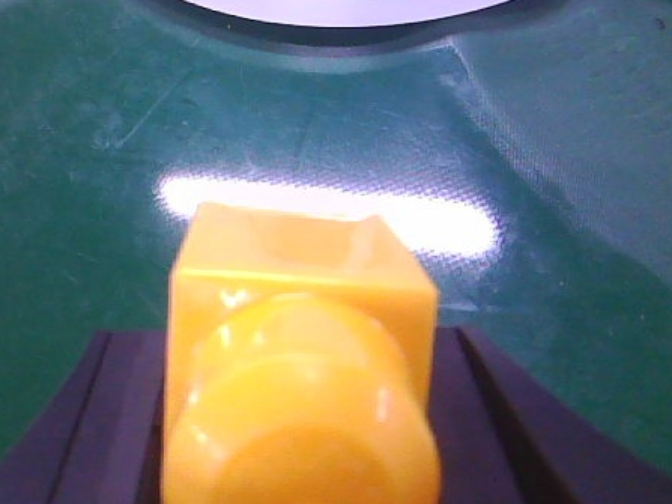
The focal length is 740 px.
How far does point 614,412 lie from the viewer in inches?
15.95

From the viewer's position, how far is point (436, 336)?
11.1cm

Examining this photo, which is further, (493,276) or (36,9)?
(36,9)

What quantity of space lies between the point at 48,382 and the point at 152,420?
355mm

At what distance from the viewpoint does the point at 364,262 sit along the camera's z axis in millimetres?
99

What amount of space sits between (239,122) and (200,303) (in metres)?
0.435

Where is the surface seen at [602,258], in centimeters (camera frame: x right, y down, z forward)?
(15.5, 0.3, 45.2)

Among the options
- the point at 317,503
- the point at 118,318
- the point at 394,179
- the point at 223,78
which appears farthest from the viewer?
the point at 223,78

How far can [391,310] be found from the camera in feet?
0.302

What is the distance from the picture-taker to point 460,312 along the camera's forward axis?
1.425 feet

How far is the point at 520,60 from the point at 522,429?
0.486 meters

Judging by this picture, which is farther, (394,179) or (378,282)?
(394,179)

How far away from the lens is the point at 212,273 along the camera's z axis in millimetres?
92

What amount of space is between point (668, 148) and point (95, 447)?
480 mm

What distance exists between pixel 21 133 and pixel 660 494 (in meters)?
0.513

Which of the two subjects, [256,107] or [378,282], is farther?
[256,107]

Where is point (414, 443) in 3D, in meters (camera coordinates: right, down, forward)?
(0.008, 0.020, 0.082)

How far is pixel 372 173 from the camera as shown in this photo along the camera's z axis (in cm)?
48.8

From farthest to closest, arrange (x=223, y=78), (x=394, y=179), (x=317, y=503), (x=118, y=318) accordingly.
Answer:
(x=223, y=78), (x=394, y=179), (x=118, y=318), (x=317, y=503)

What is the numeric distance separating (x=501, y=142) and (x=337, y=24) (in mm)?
151

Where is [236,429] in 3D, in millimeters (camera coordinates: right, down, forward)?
(-10, 19, 80)

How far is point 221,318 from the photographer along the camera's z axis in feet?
0.299

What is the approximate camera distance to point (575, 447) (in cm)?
8.7
